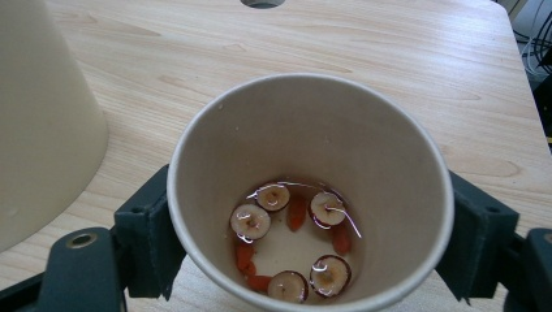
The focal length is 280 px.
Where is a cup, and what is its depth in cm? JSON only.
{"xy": [307, 126], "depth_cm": 10.1}
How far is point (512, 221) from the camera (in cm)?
6.1
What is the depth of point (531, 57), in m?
1.24
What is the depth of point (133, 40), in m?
0.25
